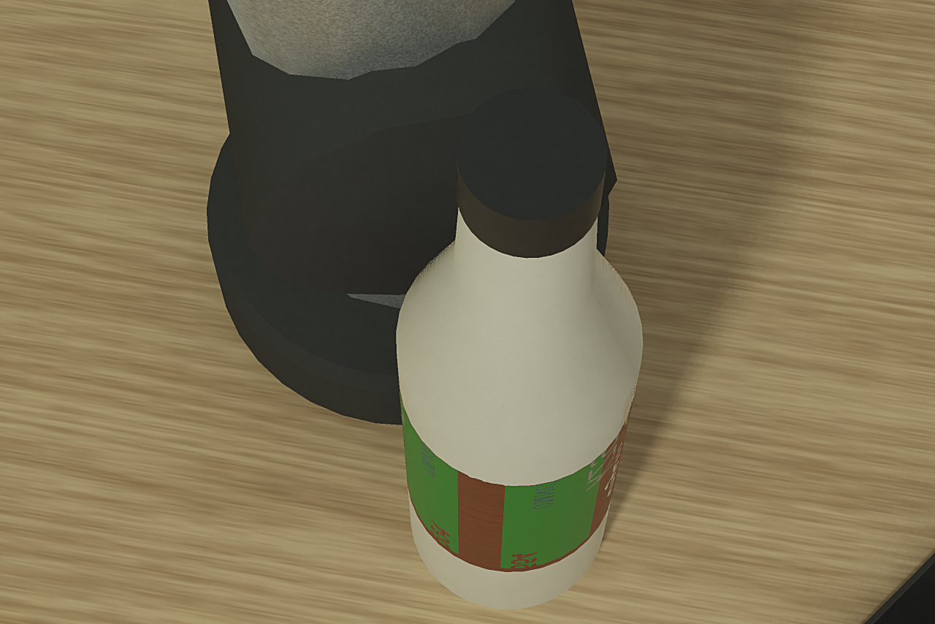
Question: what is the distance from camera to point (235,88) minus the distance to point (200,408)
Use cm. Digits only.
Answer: -11.9

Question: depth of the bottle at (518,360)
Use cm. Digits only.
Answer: 43.0

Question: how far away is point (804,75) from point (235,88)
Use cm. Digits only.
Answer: 24.4

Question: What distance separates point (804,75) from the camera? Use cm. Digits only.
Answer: 65.6

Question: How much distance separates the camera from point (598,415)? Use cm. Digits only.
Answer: 45.3

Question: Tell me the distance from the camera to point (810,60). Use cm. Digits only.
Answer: 65.9

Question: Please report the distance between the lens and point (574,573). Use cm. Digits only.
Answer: 57.0

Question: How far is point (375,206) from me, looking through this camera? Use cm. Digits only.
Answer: 48.3

